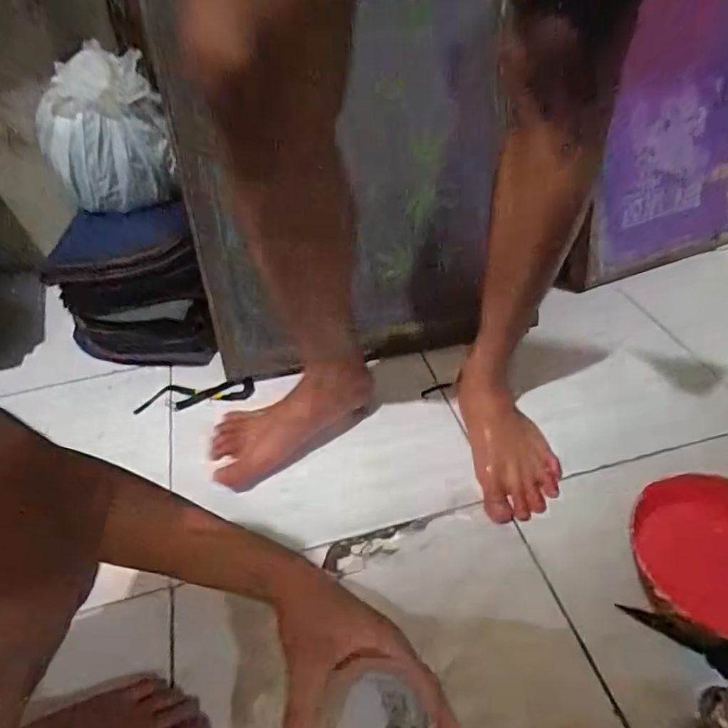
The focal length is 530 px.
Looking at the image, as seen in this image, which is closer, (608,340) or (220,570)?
(220,570)

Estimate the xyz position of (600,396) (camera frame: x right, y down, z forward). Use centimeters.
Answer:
(33.2, 4.5, 74.7)

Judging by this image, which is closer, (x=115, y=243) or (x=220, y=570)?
(x=220, y=570)

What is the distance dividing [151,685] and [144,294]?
519 millimetres

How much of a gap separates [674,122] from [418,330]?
488mm

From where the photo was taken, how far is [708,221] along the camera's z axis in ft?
3.057

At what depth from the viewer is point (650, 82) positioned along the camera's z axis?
2.360 feet

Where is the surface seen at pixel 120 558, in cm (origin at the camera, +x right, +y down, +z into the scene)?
(-18.5, 14.8, 40.6)

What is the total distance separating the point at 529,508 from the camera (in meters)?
0.641

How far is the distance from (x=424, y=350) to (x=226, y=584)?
1.805 ft

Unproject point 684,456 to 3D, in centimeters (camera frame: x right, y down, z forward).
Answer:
(41.7, 12.1, 69.5)

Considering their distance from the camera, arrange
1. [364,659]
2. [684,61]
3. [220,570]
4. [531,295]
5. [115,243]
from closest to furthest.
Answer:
[364,659]
[220,570]
[531,295]
[684,61]
[115,243]

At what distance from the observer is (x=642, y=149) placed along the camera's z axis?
0.803 metres

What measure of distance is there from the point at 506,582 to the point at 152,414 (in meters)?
0.552

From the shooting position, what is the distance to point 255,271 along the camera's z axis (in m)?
0.741

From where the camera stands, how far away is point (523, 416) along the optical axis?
28.60 inches

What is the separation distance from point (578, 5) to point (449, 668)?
0.543m

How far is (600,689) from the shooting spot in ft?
1.608

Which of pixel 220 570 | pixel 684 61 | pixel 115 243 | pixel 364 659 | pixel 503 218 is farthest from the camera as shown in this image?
pixel 115 243

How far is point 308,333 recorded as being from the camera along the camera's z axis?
79.0 centimetres

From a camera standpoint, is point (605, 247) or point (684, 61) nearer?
point (684, 61)

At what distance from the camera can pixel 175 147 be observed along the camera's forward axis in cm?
78.6

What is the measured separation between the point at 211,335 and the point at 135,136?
1.006 ft
